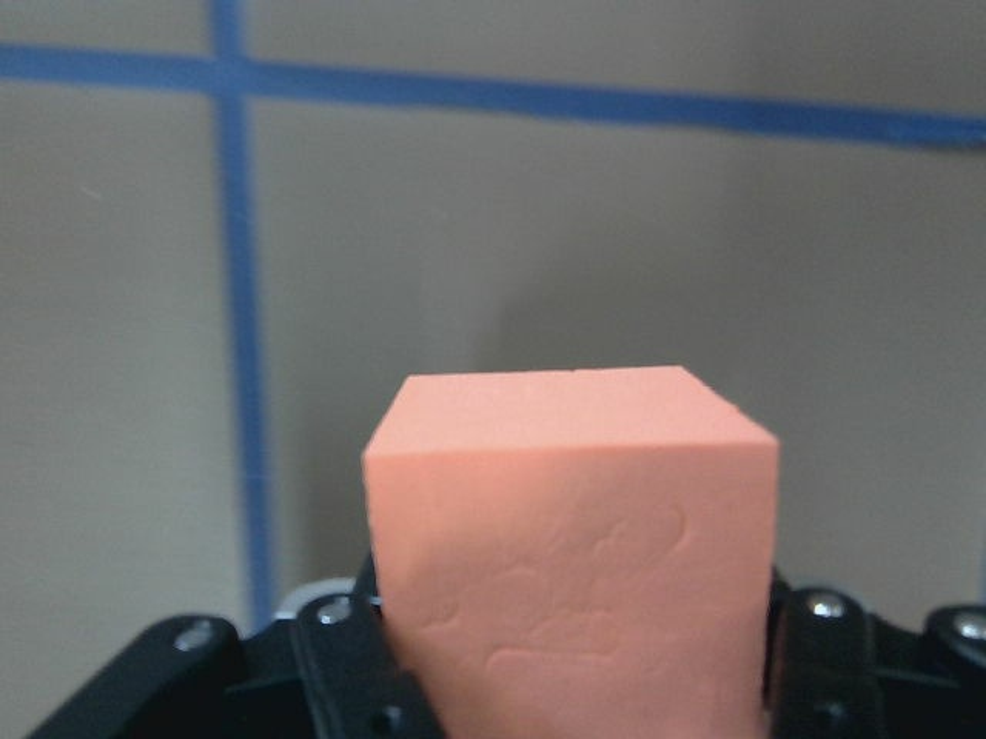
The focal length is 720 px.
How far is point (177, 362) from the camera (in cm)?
22.5
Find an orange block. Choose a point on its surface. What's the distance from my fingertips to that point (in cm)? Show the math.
Where the fingertips would meet: pixel (557, 541), depth: about 15.9 cm
Orange block: pixel (573, 522), depth: about 11.1 cm
Ahead = object depth - fingertip depth = 11.1 - 15.9 = -4.8 cm
Right of the fingertips: about -0.1 cm
Down from the fingertips: about -1.5 cm
Straight-line distance = sqrt(ahead^2 + right^2 + down^2) = sqrt((-4.8)^2 + (-0.1)^2 + (-1.5)^2) = 5.0 cm
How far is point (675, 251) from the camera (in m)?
0.22
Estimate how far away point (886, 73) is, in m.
0.21
